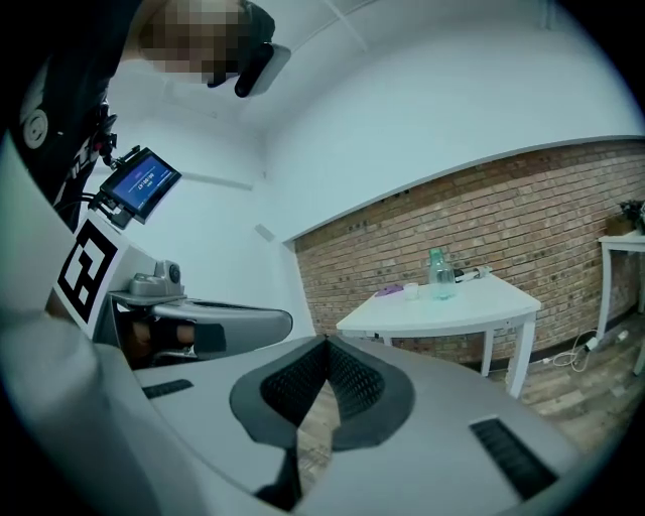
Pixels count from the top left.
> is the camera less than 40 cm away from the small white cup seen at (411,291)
no
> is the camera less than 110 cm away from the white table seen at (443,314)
yes
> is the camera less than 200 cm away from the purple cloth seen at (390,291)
yes
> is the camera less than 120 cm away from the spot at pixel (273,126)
no
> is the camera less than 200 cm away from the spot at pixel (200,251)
yes
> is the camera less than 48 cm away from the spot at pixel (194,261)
no
